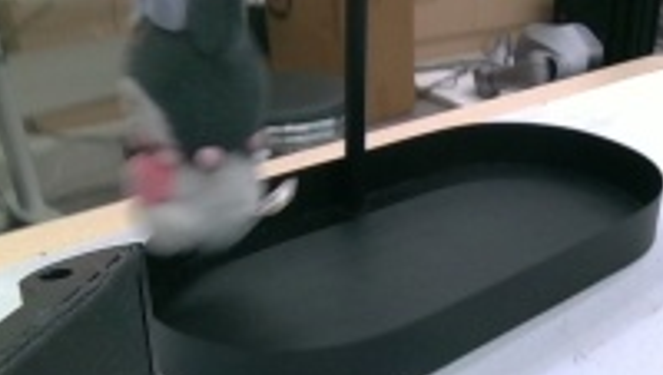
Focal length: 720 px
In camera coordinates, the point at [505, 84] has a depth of 99 in.
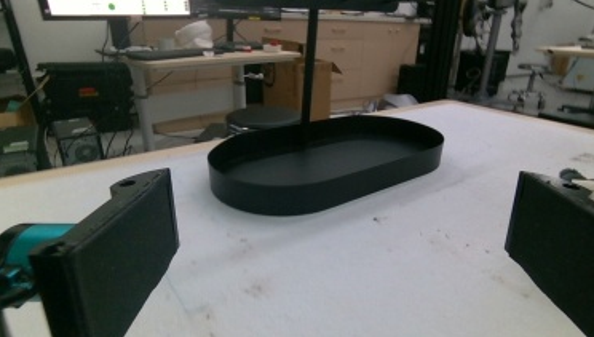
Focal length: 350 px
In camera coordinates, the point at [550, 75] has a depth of 151 in.
